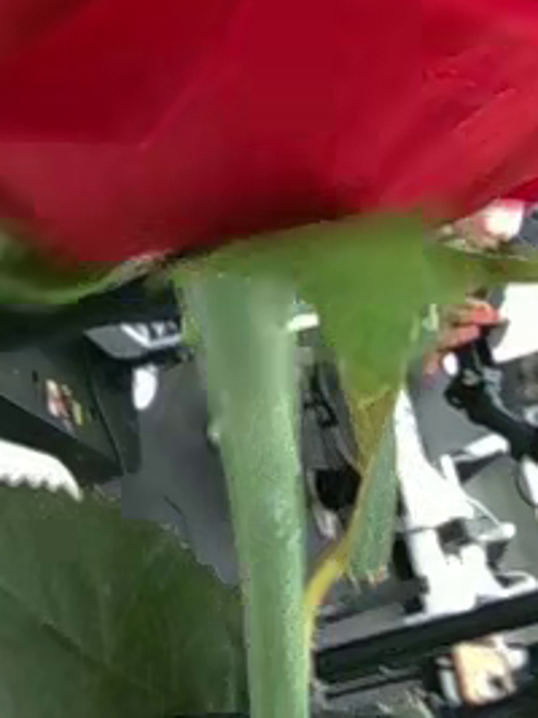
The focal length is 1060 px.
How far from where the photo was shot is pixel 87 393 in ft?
8.255

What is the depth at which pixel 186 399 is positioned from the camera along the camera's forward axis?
3.540 meters

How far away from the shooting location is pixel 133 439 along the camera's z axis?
9.091 feet

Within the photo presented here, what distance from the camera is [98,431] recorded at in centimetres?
253.6
